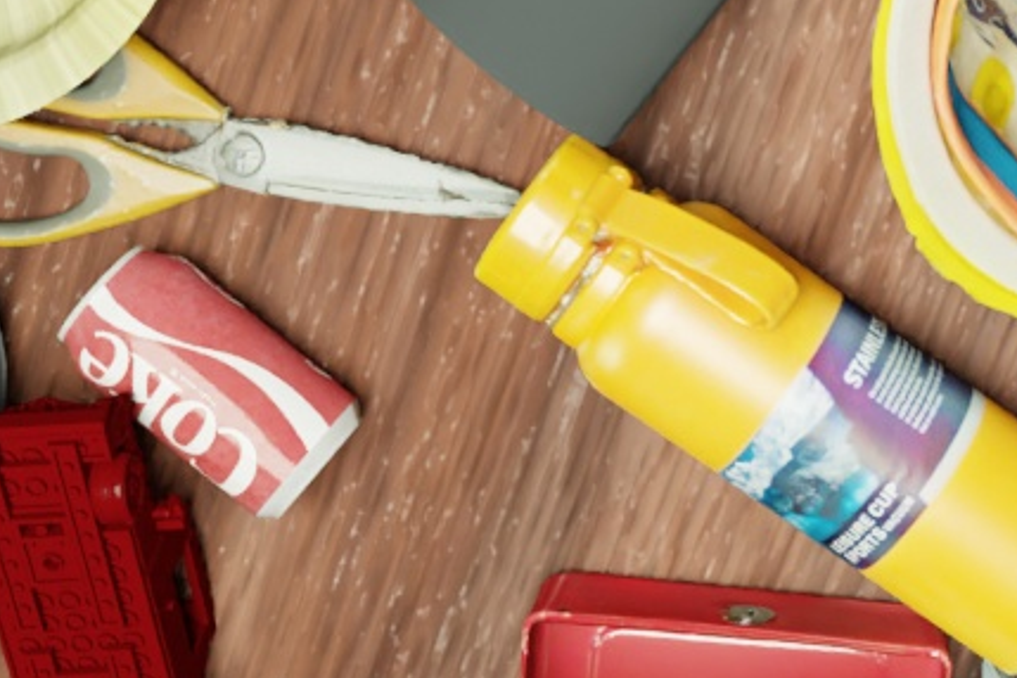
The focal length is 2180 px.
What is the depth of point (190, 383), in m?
0.73
